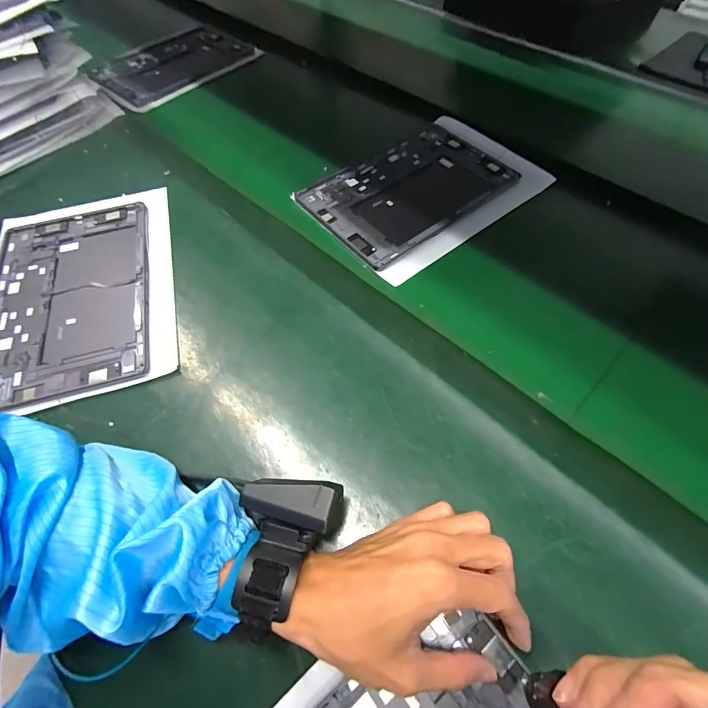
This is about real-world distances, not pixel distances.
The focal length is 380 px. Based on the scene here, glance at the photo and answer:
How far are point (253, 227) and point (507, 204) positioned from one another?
12.45 inches

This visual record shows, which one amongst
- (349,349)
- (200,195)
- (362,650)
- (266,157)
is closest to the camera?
(362,650)

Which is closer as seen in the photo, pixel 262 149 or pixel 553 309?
pixel 553 309

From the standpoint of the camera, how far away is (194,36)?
0.742 meters

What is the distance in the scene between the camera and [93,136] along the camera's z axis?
578 millimetres

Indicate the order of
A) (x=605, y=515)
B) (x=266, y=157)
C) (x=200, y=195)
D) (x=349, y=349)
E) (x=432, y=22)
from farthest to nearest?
1. (x=432, y=22)
2. (x=266, y=157)
3. (x=200, y=195)
4. (x=349, y=349)
5. (x=605, y=515)

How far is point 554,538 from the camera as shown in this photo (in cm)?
28.2

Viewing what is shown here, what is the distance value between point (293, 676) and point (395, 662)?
0.082 meters

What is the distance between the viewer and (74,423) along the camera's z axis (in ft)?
1.102

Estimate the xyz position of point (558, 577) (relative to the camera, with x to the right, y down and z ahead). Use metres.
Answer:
(0.146, 0.160, 0.270)

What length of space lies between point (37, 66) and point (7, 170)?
0.469 ft

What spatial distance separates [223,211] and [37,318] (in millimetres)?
233

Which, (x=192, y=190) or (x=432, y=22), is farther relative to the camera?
(x=432, y=22)

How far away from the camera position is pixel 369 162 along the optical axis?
0.527 m

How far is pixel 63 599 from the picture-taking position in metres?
0.236

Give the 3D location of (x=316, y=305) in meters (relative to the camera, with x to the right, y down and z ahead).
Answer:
(-0.039, -0.050, 0.390)

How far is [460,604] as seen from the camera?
21.3 cm

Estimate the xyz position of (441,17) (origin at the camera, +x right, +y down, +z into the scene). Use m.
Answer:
(0.181, -0.701, 0.787)

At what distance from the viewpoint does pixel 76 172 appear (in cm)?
52.9

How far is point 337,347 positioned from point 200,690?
0.272 metres

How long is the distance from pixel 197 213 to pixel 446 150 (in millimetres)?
348

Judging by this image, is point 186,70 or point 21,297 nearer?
point 21,297

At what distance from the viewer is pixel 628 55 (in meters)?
0.897
